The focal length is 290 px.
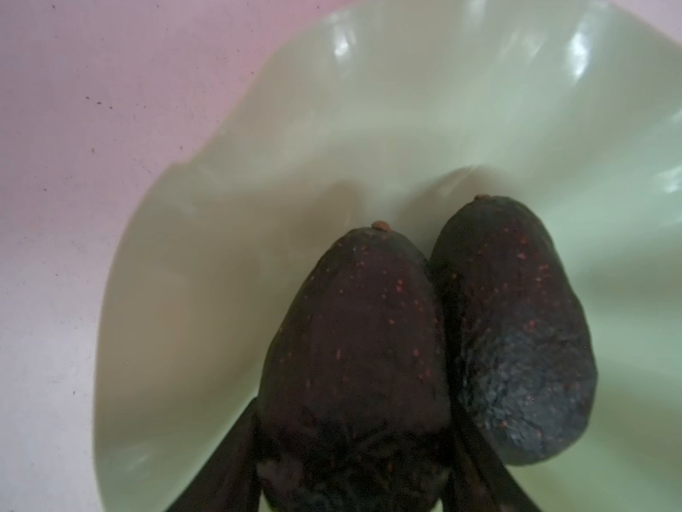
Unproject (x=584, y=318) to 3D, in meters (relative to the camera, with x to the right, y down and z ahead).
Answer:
(0.080, 0.019, 0.095)

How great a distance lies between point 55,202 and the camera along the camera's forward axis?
0.132 meters

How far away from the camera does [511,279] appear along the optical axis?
9.4 centimetres

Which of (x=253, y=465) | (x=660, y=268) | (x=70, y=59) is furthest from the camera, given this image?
(x=70, y=59)

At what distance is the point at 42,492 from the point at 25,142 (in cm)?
15.4

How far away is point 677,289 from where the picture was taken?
0.331 ft

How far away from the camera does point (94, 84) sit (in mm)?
130

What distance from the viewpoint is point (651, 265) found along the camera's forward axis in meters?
0.103

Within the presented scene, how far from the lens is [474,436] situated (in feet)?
0.246

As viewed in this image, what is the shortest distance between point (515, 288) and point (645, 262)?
0.056 meters

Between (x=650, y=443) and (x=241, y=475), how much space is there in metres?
0.156

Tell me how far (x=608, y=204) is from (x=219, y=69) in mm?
165

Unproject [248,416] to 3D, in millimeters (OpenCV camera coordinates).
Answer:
(-26, 43, 83)

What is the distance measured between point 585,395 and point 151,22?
21.7 centimetres

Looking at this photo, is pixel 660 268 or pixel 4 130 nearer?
pixel 660 268

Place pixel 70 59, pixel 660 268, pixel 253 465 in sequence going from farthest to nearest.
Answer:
1. pixel 70 59
2. pixel 660 268
3. pixel 253 465

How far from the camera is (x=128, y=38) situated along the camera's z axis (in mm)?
130

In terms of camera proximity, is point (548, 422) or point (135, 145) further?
point (135, 145)

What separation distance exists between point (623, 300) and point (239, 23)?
0.645 feet

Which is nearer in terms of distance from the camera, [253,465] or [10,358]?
[253,465]

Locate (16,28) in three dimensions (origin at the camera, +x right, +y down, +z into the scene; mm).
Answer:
(-144, -94, 127)

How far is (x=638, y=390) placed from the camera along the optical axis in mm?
119

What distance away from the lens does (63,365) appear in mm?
136
